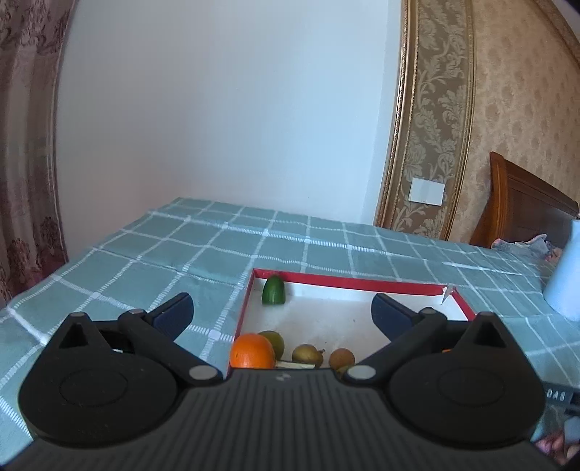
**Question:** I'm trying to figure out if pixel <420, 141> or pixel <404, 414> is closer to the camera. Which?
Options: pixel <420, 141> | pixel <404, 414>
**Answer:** pixel <404, 414>

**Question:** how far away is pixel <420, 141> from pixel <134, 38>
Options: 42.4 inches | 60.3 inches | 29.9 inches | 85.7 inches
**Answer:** 42.4 inches

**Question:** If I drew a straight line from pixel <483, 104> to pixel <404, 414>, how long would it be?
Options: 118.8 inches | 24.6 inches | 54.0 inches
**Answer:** 54.0 inches

